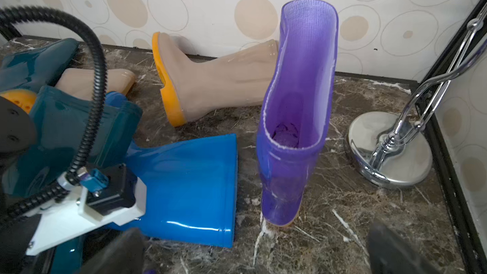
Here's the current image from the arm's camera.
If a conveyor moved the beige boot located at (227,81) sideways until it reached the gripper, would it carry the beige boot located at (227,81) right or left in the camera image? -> right
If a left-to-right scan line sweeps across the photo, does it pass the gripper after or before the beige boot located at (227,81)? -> after
